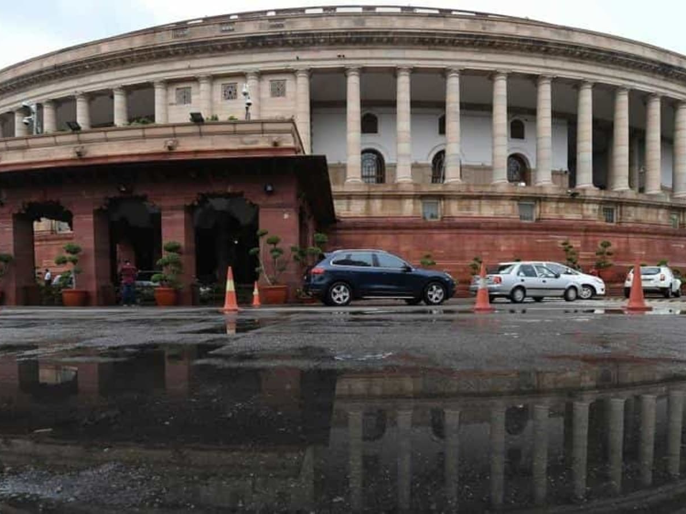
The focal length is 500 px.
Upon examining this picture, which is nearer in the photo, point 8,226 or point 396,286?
point 396,286

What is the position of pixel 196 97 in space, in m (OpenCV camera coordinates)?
(-11.44, -12.46, 38.86)

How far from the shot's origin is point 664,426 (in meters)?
2.75

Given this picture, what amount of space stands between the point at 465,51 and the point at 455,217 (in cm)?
1272

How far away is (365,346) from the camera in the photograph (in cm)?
586

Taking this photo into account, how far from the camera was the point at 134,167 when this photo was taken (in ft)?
57.7

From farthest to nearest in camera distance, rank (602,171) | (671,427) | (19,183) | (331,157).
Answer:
(602,171), (331,157), (19,183), (671,427)

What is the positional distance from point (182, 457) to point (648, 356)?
4.80m

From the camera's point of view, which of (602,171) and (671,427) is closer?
(671,427)

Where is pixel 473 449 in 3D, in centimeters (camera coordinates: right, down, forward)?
(61, 90, 235)

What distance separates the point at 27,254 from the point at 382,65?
88.5 feet

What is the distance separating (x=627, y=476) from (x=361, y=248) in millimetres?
32893

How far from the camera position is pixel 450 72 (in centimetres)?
3739

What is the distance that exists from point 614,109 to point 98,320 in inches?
1783

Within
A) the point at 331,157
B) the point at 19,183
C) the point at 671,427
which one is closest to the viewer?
the point at 671,427

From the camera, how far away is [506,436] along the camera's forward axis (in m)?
2.57

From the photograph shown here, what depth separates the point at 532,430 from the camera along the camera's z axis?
2.66 metres

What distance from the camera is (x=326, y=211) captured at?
92.4 feet

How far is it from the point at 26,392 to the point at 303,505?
2855 millimetres

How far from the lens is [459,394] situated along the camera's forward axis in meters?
3.46

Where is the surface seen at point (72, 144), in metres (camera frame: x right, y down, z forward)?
(-10.45, -4.34, 19.18)

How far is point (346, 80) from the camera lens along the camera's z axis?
39.3 metres
